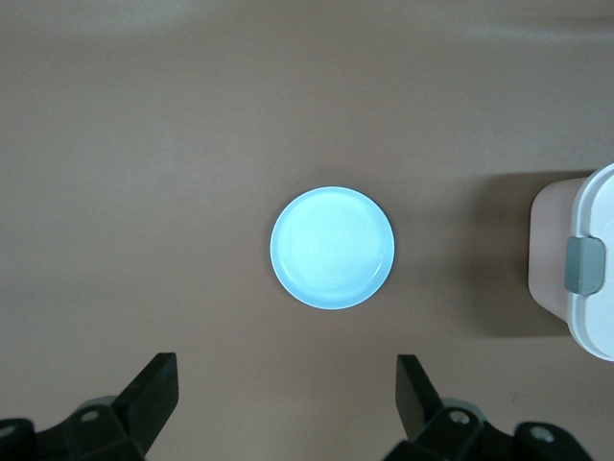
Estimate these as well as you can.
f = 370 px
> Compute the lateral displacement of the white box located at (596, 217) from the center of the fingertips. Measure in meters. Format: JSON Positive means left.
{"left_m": -0.329}
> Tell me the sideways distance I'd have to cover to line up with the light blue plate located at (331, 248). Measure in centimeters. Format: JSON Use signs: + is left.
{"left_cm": -4.2}
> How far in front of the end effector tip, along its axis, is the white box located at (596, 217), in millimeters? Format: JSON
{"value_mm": 253}
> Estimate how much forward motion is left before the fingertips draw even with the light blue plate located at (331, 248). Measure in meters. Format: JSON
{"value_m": 0.408}
